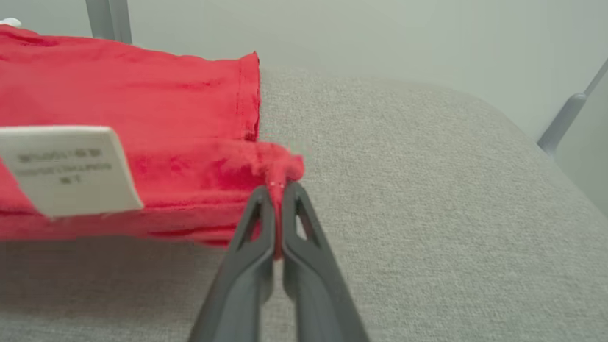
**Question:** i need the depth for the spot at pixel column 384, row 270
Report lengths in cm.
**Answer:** roughly 21.0 cm

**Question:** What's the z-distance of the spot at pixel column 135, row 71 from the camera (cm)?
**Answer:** roughly 31.0 cm

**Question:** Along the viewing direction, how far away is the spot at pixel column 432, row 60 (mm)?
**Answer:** roughly 751 mm

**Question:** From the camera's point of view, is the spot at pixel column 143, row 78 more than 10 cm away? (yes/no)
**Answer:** yes

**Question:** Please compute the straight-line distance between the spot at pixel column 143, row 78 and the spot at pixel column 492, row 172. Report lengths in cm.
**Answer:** roughly 30.4 cm

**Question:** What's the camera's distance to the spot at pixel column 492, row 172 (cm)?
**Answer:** roughly 31.3 cm

